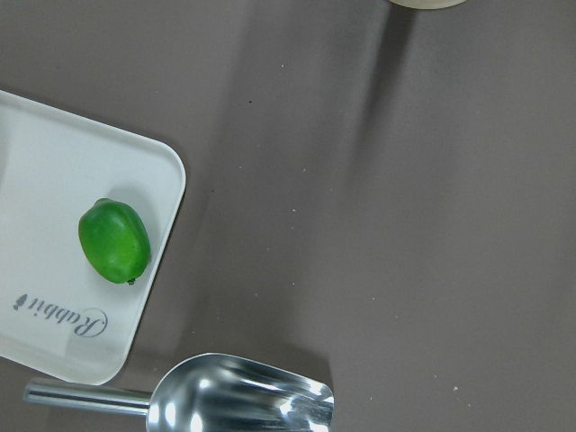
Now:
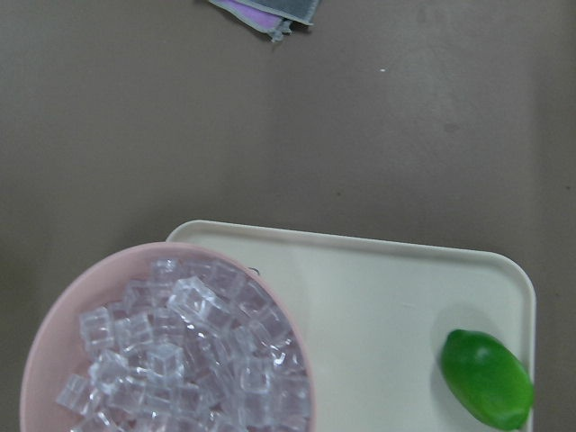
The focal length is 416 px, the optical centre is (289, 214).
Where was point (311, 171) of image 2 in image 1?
[38, 40]
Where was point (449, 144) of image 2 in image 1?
[163, 41]
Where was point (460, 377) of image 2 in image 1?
[83, 232]
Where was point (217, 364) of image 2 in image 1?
out of view
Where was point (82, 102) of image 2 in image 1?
out of view
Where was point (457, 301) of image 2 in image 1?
[130, 180]
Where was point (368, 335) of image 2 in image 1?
[50, 196]
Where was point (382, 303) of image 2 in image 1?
[68, 171]
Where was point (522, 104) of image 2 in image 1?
[235, 18]
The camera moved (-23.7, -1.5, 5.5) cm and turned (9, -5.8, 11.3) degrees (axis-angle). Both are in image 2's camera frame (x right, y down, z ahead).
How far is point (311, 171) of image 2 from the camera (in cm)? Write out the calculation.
Same point in image 1: (38, 40)
Lens distortion: small
Corrected for the turn = (38, 40) rotated by (-9, 5.8, -11.3) degrees = (81, 162)
Parallax in x = 81 - 311 = -230 px
Pixels from centre = 81 - 289 = -208 px
Depth = (focal length * move right - pixels from centre * move ahead) / parallax = (416 * (-23.7) - (-208) * 5.5) / (-230) = (-9859.2 - (-1144)) / (-230) = -8715.2 / (-230) = 37.9 cm
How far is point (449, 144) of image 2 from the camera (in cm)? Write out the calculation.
Same point in image 1: (163, 41)
Lens distortion: small
Corrected for the turn = (163, 41) rotated by (-9, 5.8, -11.3) degrees = (189, 138)
Parallax in x = 189 - 449 = -260 px
Pixels from centre = 189 - 289 = -100 px
Depth = (focal length * move right - pixels from centre * move ahead) / parallax = (416 * (-23.7) - (-100) * 5.5) / (-260) = (-9859.2 - (-550)) / (-260) = -9309.2 / (-260) = 35.8 cm
